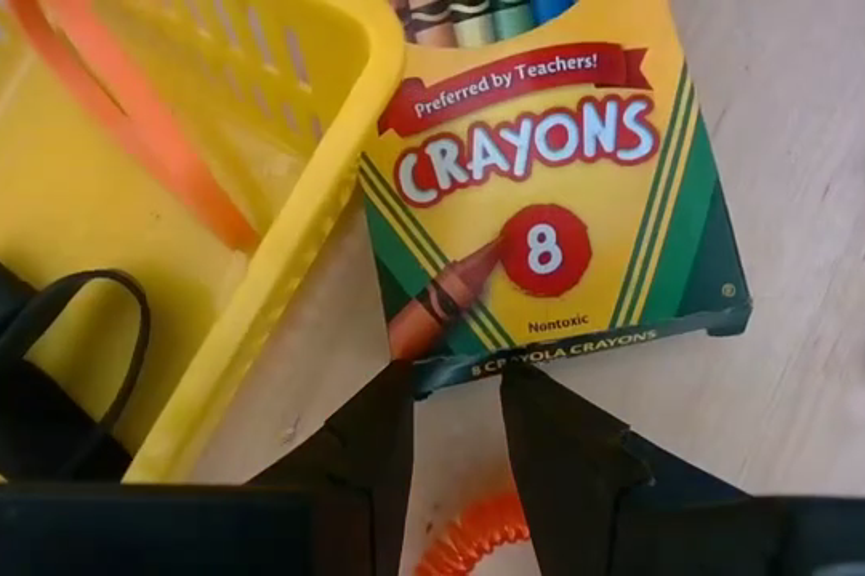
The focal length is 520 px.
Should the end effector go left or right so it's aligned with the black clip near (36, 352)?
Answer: I'm going with left.
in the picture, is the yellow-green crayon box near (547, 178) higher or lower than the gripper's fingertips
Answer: In the picture, the yellow-green crayon box near (547, 178) appears higher than the gripper's fingertips.
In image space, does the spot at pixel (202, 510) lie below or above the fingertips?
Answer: The spot at pixel (202, 510) appears below the fingertips in the image.
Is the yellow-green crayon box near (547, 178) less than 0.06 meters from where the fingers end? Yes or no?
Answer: yes
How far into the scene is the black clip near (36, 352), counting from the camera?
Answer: 0.122 meters.
